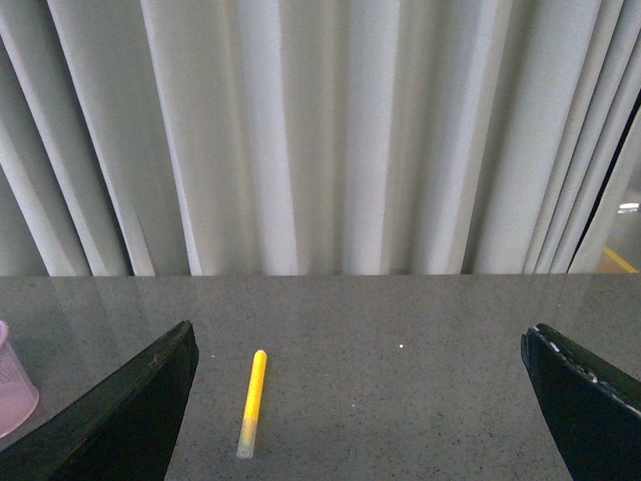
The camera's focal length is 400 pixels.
- the yellow marker @ (250, 401) range from camera: 17.1 in
- shallower of pixel (612, 289) and pixel (619, 400): Pixel (619, 400)
- closer: pixel (464, 378) or pixel (198, 308): Pixel (464, 378)
- distant one of pixel (182, 101), pixel (386, 391): Pixel (182, 101)
- pixel (619, 400)–the yellow marker @ (250, 401) distance: 16.2 in
- 3D distance between pixel (172, 307) and pixel (612, 289): 27.1 in
- pixel (172, 307) depth from viewpoint: 23.9 in
- estimated 3D distance, pixel (182, 101) to pixel (464, 378): 20.0 in
